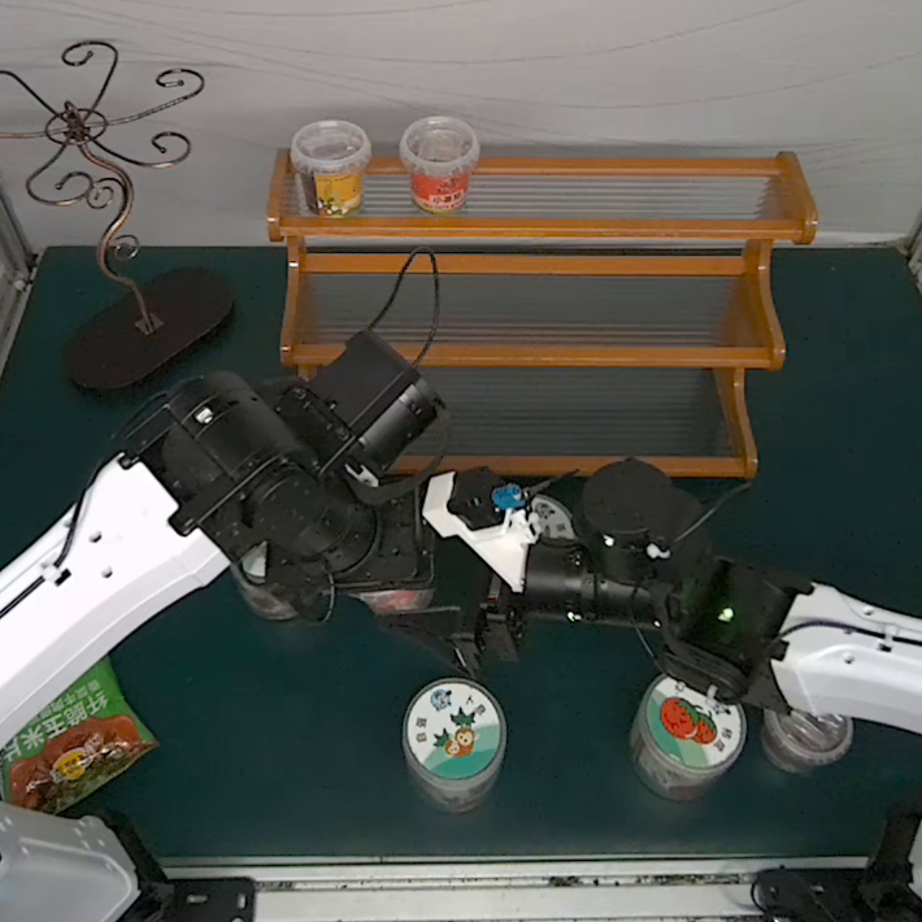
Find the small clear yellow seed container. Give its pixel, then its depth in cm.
(330, 156), 82.4 cm
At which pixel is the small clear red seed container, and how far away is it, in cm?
(440, 152), 83.5 cm
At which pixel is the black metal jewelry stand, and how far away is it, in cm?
(112, 351), 113.0 cm
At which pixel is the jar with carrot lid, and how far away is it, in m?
(455, 727), 0.774 m
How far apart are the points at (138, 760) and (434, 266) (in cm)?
51.2
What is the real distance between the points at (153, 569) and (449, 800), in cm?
47.7
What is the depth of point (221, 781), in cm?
81.4
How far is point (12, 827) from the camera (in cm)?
53.0
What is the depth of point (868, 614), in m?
0.556
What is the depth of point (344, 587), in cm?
60.6
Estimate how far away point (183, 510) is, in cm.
43.5
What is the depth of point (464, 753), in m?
0.762
